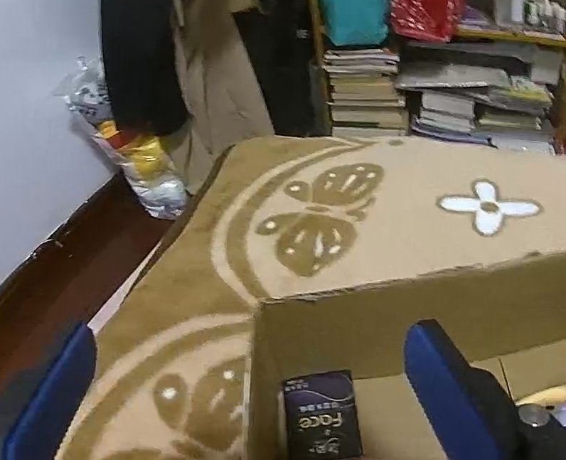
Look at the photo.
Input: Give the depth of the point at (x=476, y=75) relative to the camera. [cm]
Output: about 103.7 cm
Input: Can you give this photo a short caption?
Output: Gripper over an open box on a bed
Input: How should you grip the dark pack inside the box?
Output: Gently, without squashing it
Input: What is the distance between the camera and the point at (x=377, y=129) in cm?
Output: about 117.9 cm
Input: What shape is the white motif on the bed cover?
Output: A four-petaled flower
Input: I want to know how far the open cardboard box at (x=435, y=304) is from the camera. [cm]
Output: about 24.6 cm
